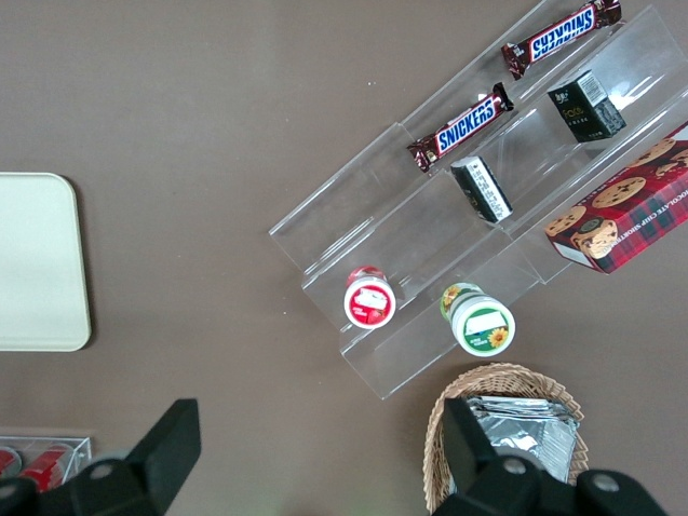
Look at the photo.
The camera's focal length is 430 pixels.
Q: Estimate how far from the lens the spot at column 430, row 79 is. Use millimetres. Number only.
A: 549
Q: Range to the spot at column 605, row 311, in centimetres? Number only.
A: 61.2
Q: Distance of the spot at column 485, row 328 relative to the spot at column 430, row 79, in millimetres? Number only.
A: 341
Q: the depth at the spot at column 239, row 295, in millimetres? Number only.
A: 606
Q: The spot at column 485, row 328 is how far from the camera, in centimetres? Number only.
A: 37.4
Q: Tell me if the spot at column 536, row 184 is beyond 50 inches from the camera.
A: No.
